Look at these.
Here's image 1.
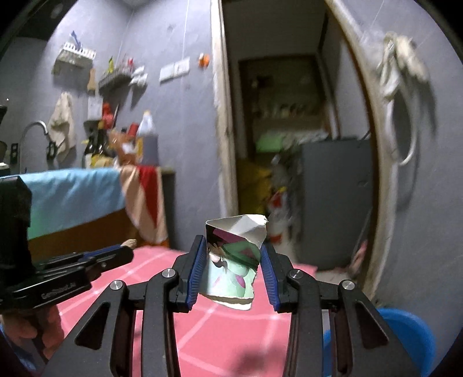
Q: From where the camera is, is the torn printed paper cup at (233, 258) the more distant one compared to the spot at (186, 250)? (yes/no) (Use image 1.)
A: No.
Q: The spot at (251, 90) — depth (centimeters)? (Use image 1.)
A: Approximately 181.7 cm.
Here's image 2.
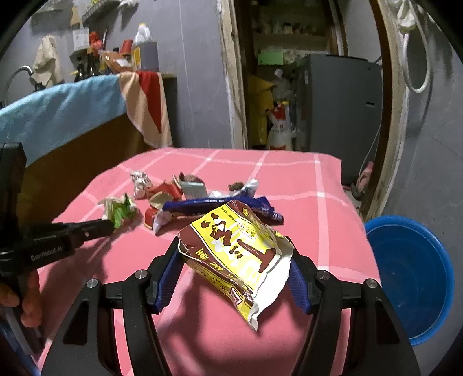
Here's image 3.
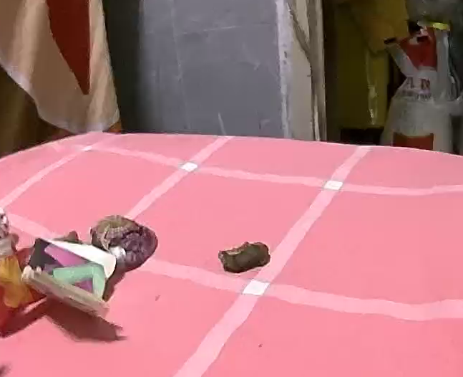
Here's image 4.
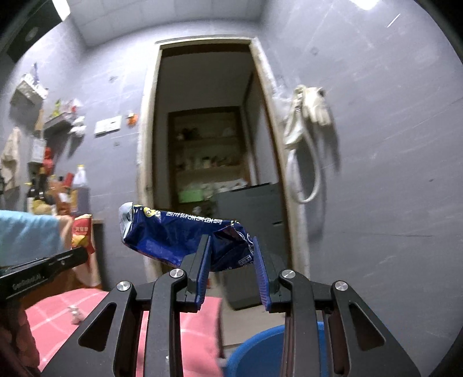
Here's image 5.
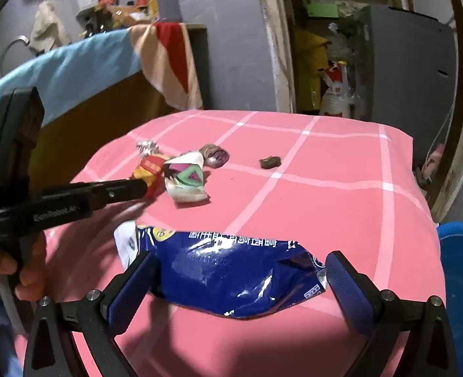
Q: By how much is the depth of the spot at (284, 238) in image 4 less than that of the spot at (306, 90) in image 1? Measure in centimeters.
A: 46.8 cm.
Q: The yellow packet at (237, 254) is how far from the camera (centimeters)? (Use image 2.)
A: Approximately 9.7 cm.
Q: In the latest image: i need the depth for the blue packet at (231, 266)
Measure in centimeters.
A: Approximately 9.6 cm.
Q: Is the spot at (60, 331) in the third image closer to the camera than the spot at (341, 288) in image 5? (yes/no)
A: No.
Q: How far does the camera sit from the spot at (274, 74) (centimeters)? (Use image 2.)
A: Approximately 131.3 cm.
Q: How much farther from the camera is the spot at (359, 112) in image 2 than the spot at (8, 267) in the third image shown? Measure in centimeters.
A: 58.2 cm.
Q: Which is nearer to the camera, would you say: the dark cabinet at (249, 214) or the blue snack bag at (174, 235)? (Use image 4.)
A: The blue snack bag.
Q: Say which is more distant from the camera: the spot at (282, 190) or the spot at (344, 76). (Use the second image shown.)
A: The spot at (344, 76).
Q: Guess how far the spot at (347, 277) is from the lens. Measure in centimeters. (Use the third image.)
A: Approximately 17.9 cm.
